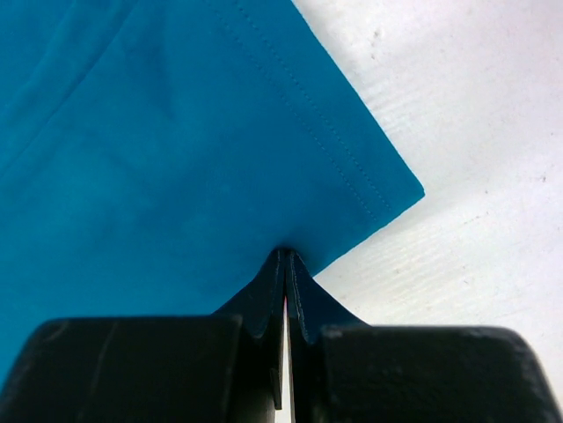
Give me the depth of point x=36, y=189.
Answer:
It's 133 millimetres away.
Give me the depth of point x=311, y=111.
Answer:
It's 124 millimetres away.
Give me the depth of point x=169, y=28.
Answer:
It's 111 millimetres away.
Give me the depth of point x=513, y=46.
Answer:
It's 122 millimetres away.
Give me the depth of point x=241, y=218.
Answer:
It's 141 millimetres away.
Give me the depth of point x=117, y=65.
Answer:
It's 115 millimetres away.
